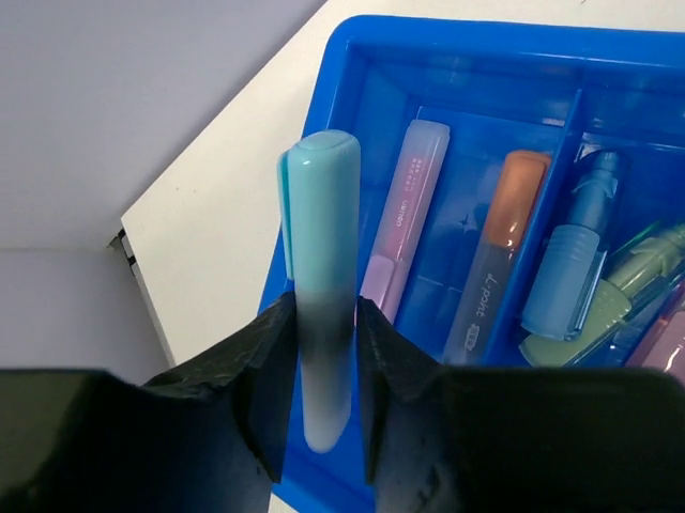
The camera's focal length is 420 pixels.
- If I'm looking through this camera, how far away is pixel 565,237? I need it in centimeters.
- ~17.6cm
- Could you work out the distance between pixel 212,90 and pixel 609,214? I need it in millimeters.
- ~256mm
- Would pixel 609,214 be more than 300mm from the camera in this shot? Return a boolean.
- false
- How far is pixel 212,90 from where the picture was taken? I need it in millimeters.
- ~294mm
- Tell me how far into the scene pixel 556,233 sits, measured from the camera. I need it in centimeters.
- ~18.0cm
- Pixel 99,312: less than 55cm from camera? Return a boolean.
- true
